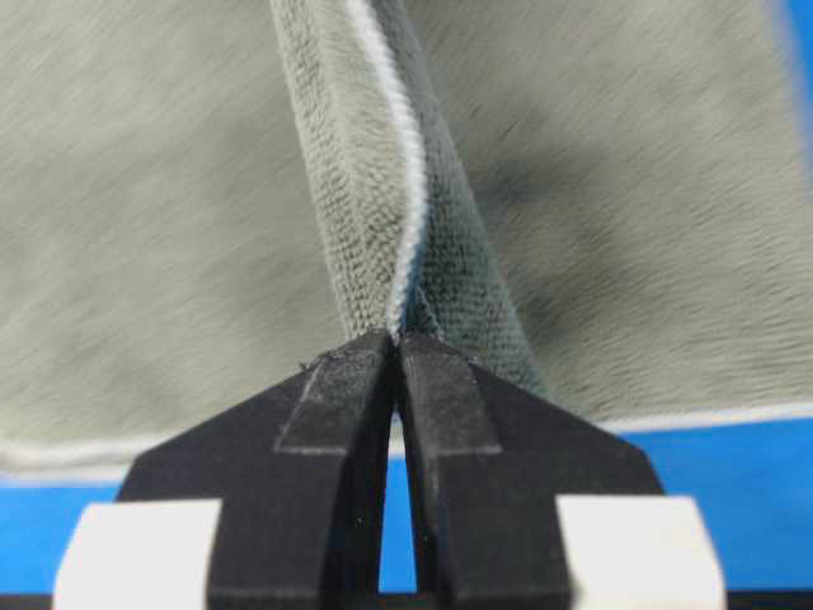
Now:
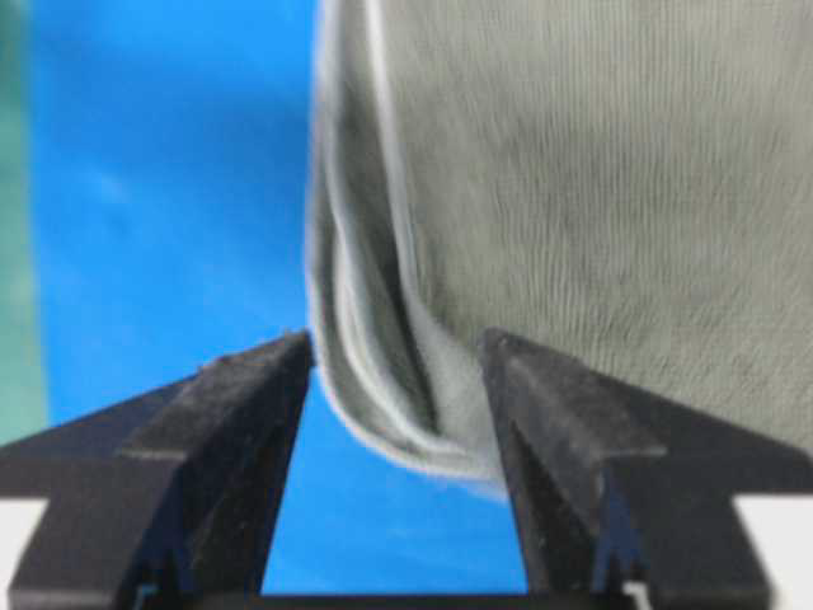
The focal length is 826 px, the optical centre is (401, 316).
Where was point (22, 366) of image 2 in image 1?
out of view
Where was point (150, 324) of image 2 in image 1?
out of view
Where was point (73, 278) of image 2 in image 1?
out of view
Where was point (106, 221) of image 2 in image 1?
out of view
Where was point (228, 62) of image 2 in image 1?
out of view
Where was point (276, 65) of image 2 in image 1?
out of view
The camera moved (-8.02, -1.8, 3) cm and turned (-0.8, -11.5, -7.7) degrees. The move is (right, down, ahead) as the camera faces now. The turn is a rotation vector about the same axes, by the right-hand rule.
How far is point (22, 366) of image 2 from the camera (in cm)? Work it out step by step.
In image 1: out of view, so can't triangulate
Depth by eye ≈ 25.7 cm
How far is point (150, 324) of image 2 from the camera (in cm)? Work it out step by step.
In image 1: out of view, so can't triangulate
Depth by eye ≈ 24.8 cm
